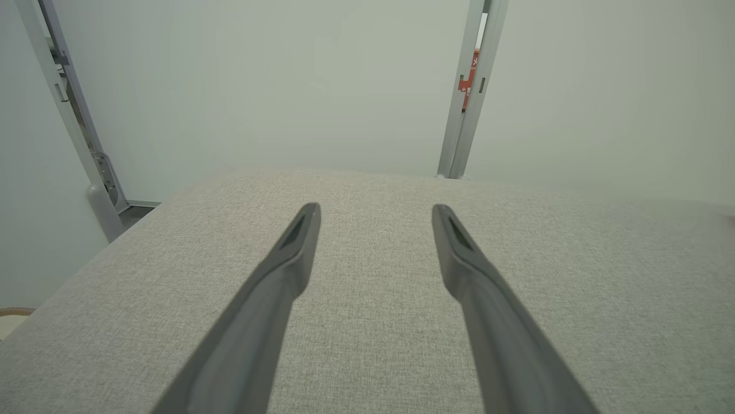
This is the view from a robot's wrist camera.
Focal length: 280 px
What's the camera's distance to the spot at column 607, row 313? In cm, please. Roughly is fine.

~24 centimeters

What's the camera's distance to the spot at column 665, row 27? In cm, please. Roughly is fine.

~59 centimeters

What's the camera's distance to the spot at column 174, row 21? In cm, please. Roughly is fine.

~63 centimeters

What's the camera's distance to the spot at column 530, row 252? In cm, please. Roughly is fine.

~30 centimeters

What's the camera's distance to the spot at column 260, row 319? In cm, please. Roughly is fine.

~7 centimeters

